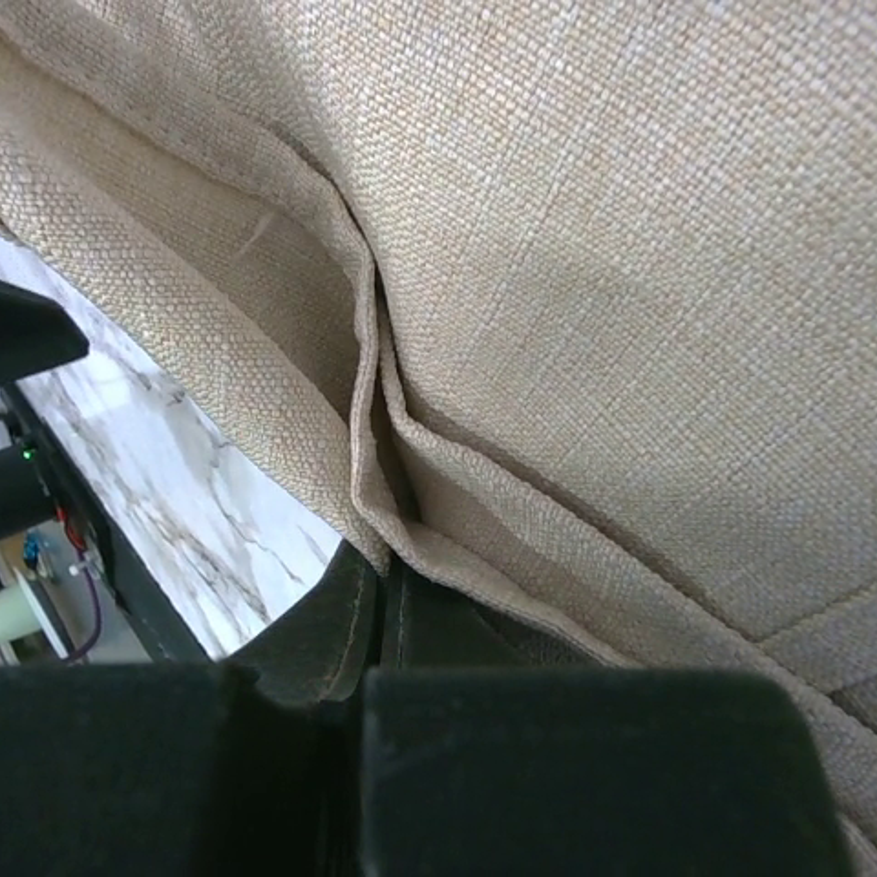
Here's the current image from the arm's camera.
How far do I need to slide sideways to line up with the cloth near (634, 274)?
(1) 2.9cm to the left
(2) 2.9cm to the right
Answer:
2
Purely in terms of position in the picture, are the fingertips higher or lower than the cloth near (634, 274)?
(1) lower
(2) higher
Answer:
1
